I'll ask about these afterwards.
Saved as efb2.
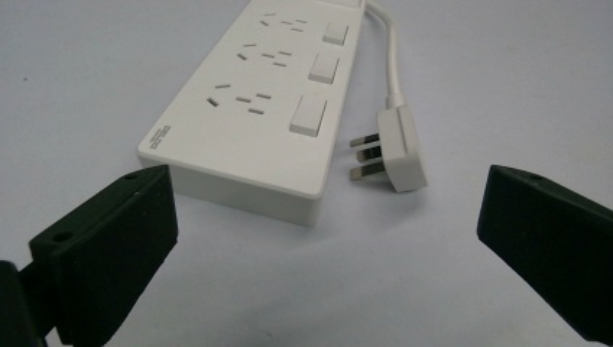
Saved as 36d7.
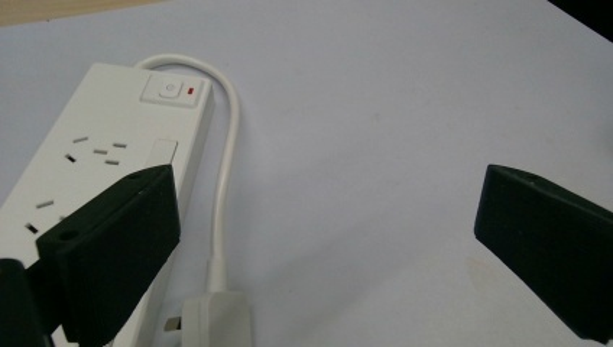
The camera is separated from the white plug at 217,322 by 0.141 metres.
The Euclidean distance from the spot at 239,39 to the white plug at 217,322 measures 0.251 metres.
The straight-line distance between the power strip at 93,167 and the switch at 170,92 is 0.070 metres.
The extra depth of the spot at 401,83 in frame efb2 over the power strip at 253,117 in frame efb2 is 0.071 metres.
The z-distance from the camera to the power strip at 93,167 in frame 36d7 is 0.181 metres.
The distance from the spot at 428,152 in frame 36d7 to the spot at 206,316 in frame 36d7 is 0.200 metres.
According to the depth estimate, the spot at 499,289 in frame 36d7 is 0.200 metres from the camera.
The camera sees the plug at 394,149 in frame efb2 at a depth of 0.145 metres.
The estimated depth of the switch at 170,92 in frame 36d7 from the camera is 0.216 metres.
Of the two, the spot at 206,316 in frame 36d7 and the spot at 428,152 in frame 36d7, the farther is the spot at 428,152 in frame 36d7.
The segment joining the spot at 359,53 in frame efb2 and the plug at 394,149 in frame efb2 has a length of 0.134 metres.
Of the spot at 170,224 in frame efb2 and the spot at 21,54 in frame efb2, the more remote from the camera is the spot at 21,54 in frame efb2.
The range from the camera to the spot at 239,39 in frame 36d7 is 0.298 metres.
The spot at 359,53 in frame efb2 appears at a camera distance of 0.249 metres.
